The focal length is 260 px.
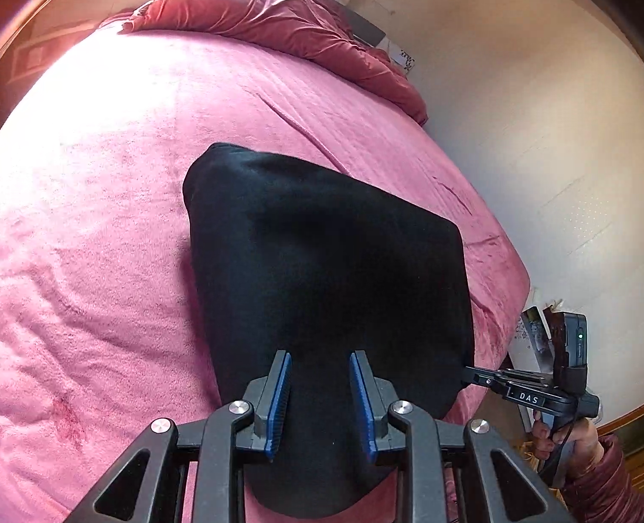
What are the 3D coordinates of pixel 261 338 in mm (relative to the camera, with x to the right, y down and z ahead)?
(-34, 44, 142)

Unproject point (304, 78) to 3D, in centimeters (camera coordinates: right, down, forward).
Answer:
(-5.2, -55.6, 65.6)

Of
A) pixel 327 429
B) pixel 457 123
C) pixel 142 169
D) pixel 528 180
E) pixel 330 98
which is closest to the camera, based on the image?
pixel 327 429

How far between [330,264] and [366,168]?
1.151 feet

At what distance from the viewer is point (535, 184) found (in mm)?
1346

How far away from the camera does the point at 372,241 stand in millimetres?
199

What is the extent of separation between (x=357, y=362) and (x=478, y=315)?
44.9 centimetres

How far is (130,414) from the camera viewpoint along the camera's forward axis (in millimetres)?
110

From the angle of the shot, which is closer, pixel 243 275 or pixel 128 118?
pixel 243 275

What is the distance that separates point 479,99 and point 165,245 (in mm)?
2348

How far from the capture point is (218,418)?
66 mm

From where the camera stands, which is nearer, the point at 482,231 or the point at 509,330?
the point at 509,330

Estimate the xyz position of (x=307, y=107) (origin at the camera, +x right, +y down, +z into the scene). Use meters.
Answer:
(-0.031, -0.345, 0.513)

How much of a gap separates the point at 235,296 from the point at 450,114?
232.7 cm

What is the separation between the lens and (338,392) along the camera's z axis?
0.15m

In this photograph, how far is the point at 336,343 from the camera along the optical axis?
165 mm

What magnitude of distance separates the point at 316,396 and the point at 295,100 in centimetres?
56.9

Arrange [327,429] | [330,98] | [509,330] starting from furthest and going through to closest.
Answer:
[330,98] > [509,330] > [327,429]

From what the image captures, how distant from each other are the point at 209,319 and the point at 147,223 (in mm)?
109

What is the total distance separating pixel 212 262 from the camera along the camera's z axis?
15.1 cm

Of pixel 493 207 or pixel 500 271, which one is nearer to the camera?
pixel 500 271

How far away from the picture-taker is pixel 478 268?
0.57m

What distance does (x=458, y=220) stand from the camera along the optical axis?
0.66 meters
